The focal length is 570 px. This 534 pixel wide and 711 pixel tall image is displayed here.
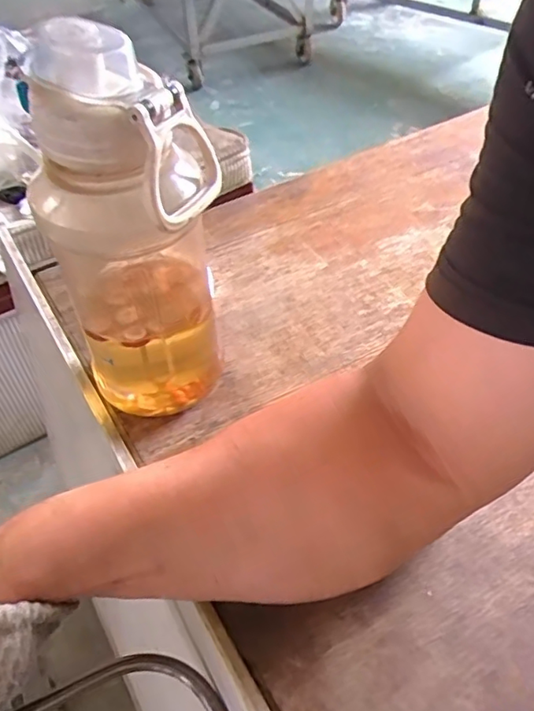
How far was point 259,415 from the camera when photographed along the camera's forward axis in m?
0.32

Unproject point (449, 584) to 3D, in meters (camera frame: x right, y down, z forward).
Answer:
(0.106, 0.134, 0.333)

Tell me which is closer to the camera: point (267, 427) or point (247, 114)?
point (267, 427)

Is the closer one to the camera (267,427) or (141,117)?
(141,117)

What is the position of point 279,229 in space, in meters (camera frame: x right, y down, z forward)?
(0.012, -0.128, 0.577)

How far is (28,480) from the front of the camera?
1367 millimetres

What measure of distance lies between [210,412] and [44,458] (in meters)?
1.10

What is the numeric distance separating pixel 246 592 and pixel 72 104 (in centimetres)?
25.5

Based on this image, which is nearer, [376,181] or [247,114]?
[376,181]

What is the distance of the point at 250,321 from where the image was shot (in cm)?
49.0

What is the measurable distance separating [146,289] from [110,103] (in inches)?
5.43

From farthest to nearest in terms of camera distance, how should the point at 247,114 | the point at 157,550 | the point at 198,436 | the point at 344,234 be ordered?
the point at 247,114, the point at 344,234, the point at 198,436, the point at 157,550

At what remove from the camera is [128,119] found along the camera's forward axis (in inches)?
10.17

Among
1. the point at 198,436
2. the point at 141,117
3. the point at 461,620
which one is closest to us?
the point at 141,117

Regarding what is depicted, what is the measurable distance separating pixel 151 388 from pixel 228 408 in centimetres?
5.9

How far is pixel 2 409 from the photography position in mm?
1273

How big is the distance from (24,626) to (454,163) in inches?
23.99

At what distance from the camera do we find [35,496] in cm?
139.4

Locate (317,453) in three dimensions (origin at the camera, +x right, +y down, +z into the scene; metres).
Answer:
(0.026, 0.050, 0.293)

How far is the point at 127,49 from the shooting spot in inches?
10.11

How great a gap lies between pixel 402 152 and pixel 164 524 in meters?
0.54

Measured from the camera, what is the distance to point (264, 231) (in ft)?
1.89

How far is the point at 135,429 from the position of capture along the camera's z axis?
1.364 feet
